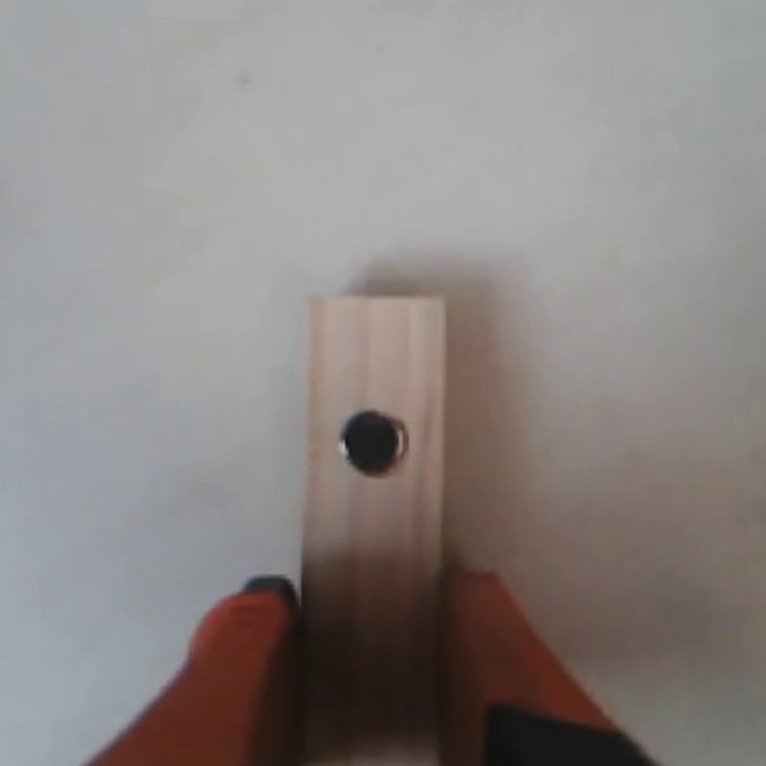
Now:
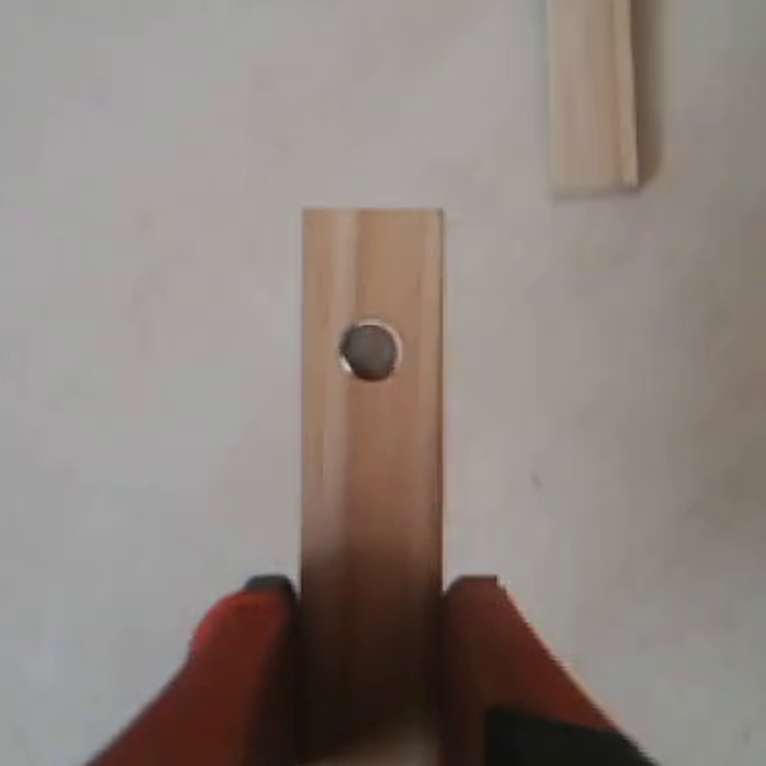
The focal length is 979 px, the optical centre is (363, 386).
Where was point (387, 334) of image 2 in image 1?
moved
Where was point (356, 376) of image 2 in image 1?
moved
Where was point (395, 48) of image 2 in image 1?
out of view
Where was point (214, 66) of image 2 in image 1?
out of view
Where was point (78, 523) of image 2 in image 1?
out of view
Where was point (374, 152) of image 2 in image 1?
out of view
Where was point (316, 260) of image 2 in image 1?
moved
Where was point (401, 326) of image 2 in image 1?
moved
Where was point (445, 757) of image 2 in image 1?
on the gripper
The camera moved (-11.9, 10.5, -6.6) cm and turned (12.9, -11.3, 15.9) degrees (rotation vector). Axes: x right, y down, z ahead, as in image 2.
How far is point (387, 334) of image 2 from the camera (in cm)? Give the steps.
In image 1: it moved, so can't triangulate
Depth by eye ≈ 10.3 cm
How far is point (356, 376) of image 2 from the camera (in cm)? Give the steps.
In image 1: it moved, so can't triangulate
Depth by eye ≈ 10.3 cm
